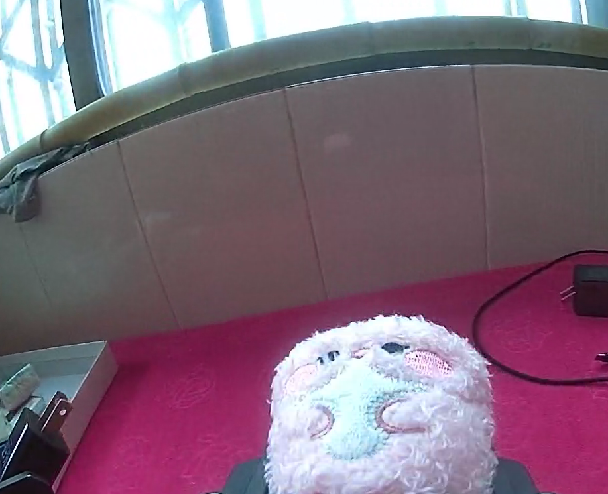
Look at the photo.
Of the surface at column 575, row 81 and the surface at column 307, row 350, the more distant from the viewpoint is the surface at column 575, row 81.
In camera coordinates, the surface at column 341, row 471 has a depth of 0.07 m.
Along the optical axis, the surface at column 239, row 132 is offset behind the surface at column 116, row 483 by 0.14 m.
